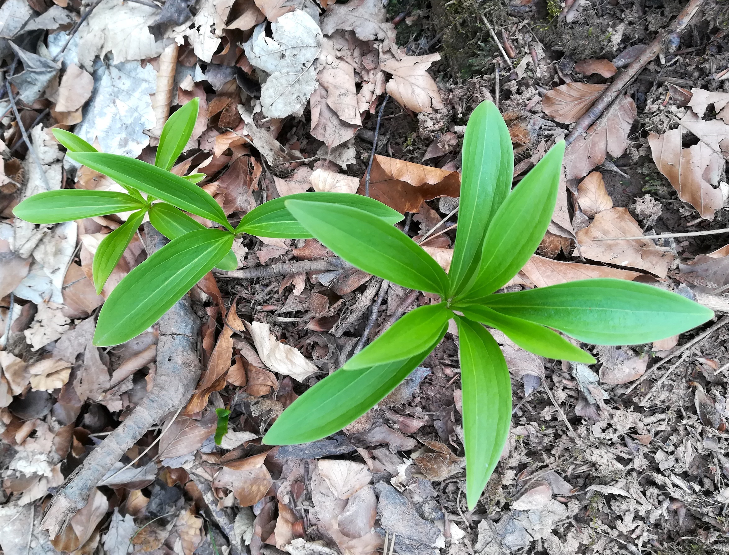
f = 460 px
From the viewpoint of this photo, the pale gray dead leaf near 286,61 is 35.3cm away.
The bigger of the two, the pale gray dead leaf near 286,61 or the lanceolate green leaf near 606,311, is the lanceolate green leaf.
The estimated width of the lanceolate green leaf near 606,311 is 3.0cm.
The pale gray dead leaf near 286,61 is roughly 5.2cm across.
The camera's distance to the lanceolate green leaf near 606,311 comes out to 21.0cm.
